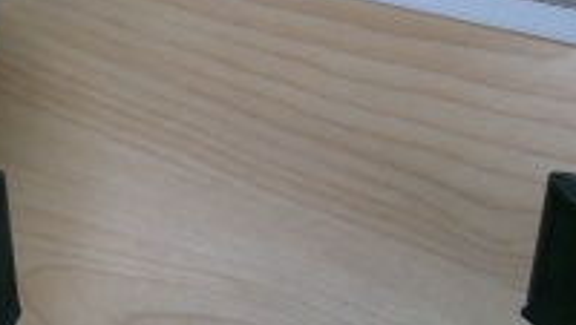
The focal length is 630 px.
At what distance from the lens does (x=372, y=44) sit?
0.621ft

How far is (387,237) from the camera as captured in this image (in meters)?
0.151

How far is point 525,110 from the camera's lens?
6.78 inches

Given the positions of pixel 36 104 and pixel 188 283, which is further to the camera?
pixel 36 104

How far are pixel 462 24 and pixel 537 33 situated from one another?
2.1 cm

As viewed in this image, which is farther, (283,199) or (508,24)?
(508,24)

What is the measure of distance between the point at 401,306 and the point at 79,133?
0.099m

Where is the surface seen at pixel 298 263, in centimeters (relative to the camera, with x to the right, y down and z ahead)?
(0.2, 2.4, 14.8)

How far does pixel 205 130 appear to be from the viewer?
0.566 ft

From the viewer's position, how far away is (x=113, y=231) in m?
0.154

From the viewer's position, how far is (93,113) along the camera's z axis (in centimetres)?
17.8

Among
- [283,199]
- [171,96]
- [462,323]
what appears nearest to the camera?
[462,323]

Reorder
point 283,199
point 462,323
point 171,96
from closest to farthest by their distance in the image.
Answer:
point 462,323
point 283,199
point 171,96

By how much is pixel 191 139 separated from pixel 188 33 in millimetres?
43

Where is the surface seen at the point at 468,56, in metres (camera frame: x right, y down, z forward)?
(0.051, -0.030, 0.185)

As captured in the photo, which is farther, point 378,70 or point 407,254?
point 378,70

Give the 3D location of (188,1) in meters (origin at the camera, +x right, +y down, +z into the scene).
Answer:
(-0.033, -0.053, 0.205)

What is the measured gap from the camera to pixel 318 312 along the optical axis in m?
0.140

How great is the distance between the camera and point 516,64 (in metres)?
0.182

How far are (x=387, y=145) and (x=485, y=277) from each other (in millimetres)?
42

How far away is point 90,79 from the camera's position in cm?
18.7

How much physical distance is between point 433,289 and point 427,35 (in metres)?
0.081

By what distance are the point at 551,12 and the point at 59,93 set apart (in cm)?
14.8
